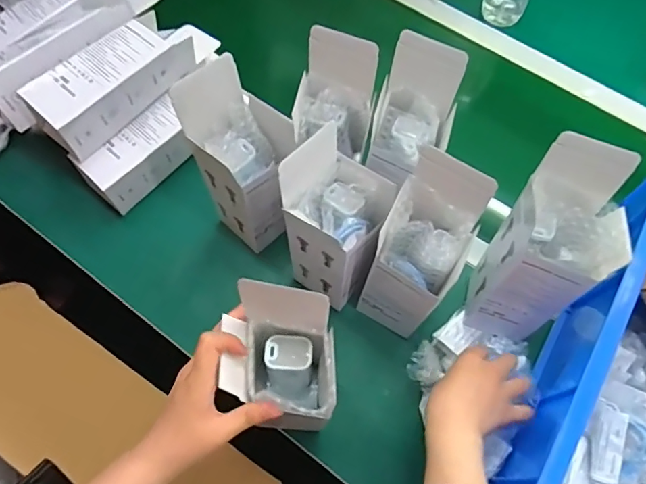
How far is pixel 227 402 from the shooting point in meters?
0.394

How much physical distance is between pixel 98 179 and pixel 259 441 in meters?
0.848

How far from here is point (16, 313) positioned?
0.610 m

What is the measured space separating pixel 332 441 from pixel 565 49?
27.71 inches

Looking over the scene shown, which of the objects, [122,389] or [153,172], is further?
[122,389]

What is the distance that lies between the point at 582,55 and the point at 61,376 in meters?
0.910

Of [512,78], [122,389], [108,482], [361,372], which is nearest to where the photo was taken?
[108,482]

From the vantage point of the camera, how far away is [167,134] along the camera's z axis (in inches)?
24.24

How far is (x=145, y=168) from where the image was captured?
2.009 feet

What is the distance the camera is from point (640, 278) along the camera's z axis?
1.486ft

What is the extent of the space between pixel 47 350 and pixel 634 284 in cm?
67.2

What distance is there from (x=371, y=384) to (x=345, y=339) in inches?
2.36

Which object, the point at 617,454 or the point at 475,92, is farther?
the point at 475,92

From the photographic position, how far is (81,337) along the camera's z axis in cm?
66.9

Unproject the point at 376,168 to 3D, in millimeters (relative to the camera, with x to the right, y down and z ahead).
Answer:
(57, -78, 530)

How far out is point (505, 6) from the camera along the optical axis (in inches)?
31.13

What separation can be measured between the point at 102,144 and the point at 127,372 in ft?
1.058

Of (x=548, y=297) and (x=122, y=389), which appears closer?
(x=548, y=297)

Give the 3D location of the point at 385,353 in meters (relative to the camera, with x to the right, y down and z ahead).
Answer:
(0.074, 0.132, 0.587)

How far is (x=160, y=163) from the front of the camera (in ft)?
2.071

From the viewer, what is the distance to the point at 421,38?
465 millimetres

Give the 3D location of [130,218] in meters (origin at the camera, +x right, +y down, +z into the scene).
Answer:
(-0.256, -0.032, 0.658)

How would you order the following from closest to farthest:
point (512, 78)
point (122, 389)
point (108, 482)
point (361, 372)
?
point (108, 482) → point (361, 372) → point (122, 389) → point (512, 78)
